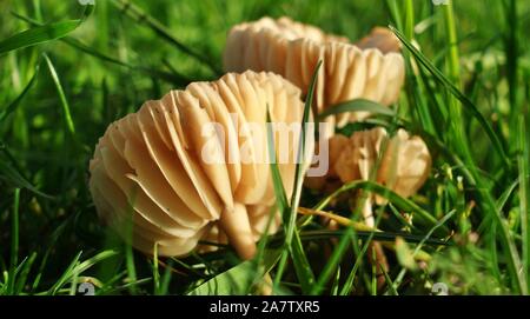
The scene depth at the mushroom stem seen at (238, 230) is 9.1 inches.
Pixel (183, 184) is at a depth of 8.9 inches.
The 3D distance between the mushroom stem seen at (238, 230) and pixel (209, 100) comes to 1.1 inches.
The distance from the camera to pixel (198, 141) is 8.7 inches.
Measured from the camera, the grass blade seen at (456, 94) is 9.5 inches away.
From the lens, pixel (152, 126) is about 8.7 inches away.
The grass blade seen at (456, 94) and pixel (183, 184) sit about 2.4 inches from each other.
